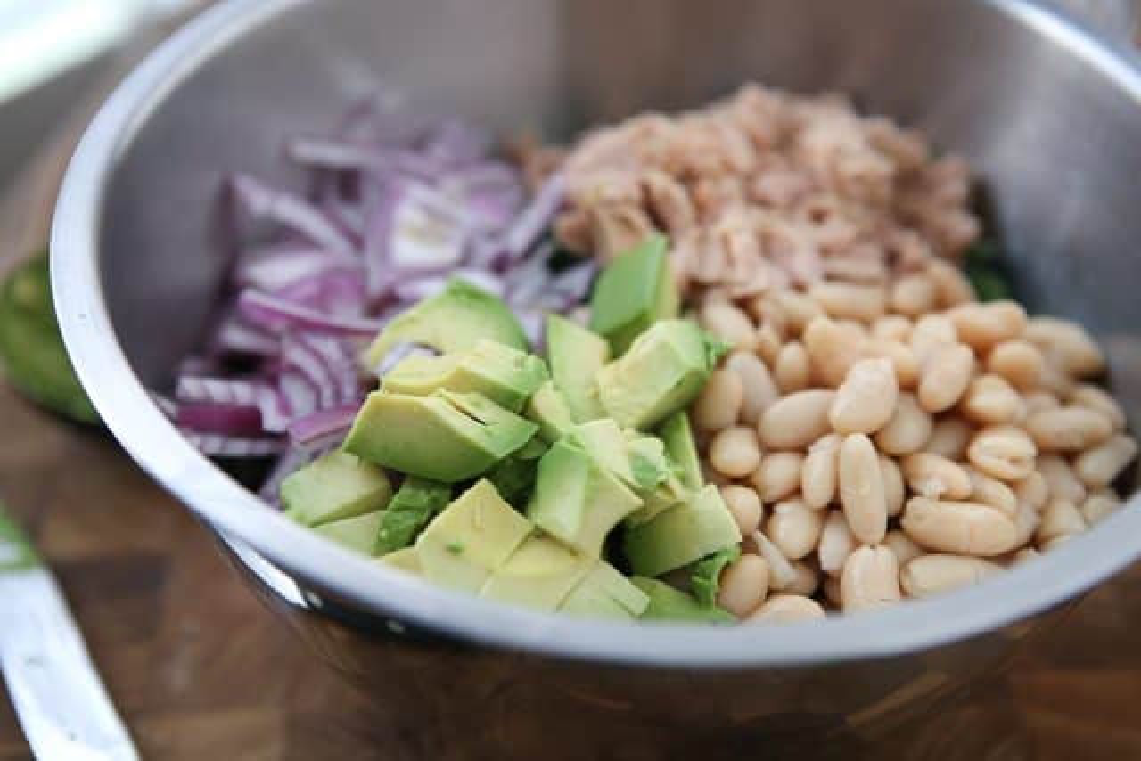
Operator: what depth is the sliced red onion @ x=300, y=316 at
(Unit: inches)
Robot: It's roughly 11.9 in from the lens.
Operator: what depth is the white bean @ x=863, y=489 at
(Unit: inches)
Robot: It's roughly 10.5 in from the lens.
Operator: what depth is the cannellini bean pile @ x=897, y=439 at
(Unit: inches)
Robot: It's roughly 10.9 in from the lens.
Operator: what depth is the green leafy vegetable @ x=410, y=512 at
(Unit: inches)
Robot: It's roughly 9.9 in from the lens.
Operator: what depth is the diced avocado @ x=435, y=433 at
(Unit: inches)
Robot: It's roughly 9.8 in from the lens.
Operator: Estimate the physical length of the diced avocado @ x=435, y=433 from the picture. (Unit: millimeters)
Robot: Estimated 26 mm.
